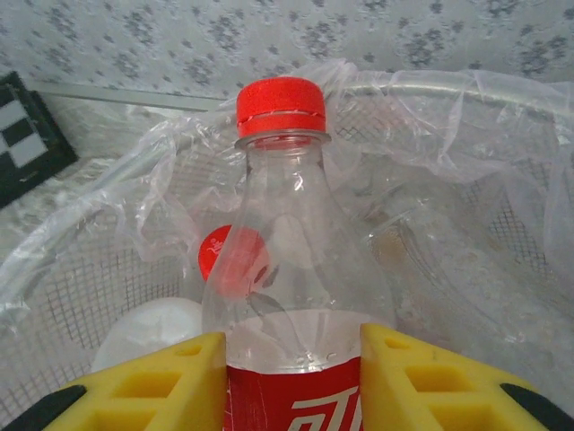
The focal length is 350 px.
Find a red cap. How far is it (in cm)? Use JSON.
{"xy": [285, 102], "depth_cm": 9.0}
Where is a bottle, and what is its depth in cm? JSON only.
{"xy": [293, 286], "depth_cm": 8.3}
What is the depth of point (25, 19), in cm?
47.2
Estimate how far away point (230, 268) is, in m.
0.090
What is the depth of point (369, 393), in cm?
7.8
